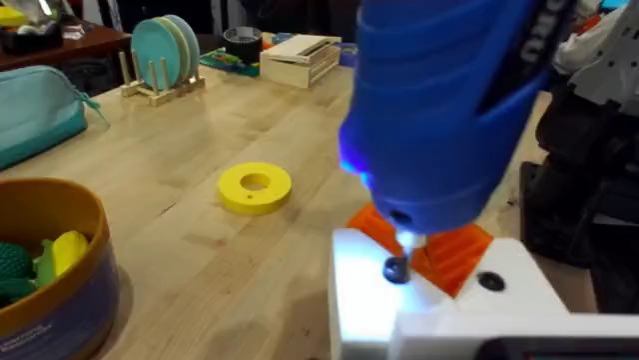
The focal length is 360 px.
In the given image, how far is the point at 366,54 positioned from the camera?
0.254 feet

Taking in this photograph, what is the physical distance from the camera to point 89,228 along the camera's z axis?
30.3 centimetres

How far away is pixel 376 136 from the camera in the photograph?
81 millimetres

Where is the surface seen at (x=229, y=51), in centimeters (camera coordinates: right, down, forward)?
(-19.2, -28.9, 79.6)

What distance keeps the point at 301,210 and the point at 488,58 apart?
37.0cm

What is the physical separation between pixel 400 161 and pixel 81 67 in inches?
101.99

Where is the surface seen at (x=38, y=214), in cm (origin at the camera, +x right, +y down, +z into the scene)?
(-23.1, 2.5, 30.2)

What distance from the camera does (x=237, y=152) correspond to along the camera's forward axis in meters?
0.526

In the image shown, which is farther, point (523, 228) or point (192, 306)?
point (523, 228)

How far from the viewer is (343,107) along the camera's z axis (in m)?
0.683

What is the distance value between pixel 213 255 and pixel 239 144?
222mm

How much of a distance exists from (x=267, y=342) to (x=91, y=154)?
37.3 cm

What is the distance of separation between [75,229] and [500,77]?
343 millimetres

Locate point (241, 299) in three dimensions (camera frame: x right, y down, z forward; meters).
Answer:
(-0.068, 0.104, 0.327)

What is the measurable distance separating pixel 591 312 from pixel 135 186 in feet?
1.664

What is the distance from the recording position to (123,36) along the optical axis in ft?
4.229

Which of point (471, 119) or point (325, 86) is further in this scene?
point (325, 86)

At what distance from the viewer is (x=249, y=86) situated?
730mm

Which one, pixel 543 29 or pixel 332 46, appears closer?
pixel 543 29

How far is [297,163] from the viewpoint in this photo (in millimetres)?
513

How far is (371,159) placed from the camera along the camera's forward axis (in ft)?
0.280

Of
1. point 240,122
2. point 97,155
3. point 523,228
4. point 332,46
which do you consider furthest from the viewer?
point 332,46

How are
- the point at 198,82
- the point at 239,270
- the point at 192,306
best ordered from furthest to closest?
1. the point at 198,82
2. the point at 239,270
3. the point at 192,306
